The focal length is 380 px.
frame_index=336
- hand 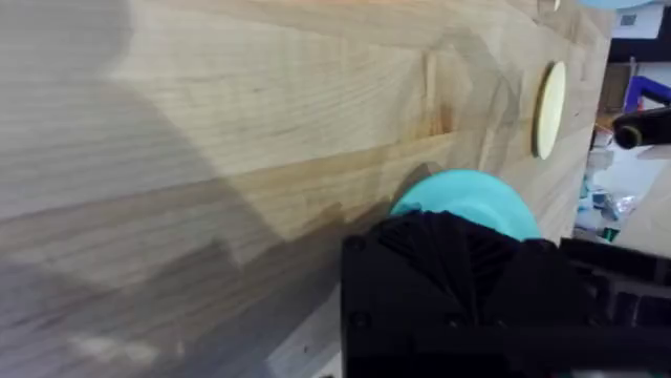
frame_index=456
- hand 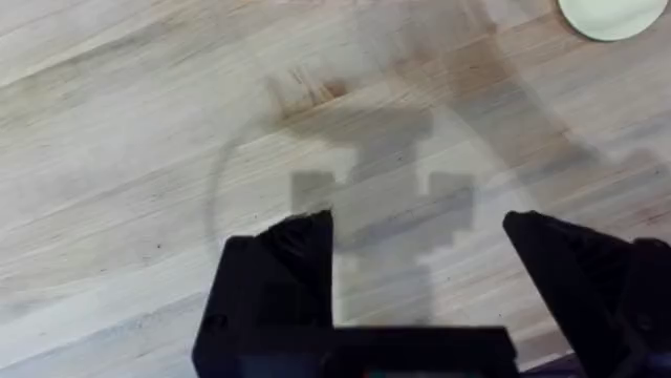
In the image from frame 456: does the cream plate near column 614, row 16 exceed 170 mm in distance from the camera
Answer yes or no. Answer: Yes
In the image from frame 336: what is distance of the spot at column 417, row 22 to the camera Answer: Maybe 190 mm.
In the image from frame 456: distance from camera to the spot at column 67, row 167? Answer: Approximately 403 mm.
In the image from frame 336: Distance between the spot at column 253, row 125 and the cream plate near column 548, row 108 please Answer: Just about 446 mm.
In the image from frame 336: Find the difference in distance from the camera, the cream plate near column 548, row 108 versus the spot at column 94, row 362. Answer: Around 360 mm, I think.
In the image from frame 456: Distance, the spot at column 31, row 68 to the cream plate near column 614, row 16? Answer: It comes to 595 mm.
